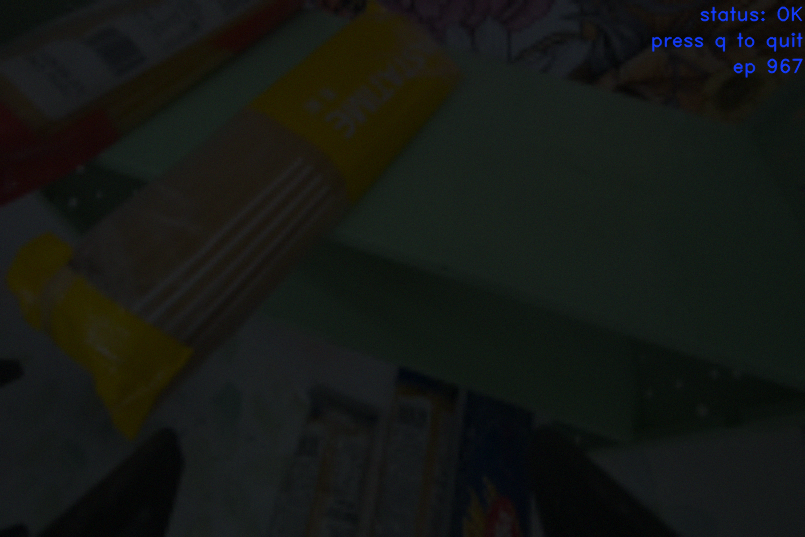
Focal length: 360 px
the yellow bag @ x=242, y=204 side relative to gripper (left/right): Left
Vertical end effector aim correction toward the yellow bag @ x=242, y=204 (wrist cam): Up
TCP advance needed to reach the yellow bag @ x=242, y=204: 7.3 cm
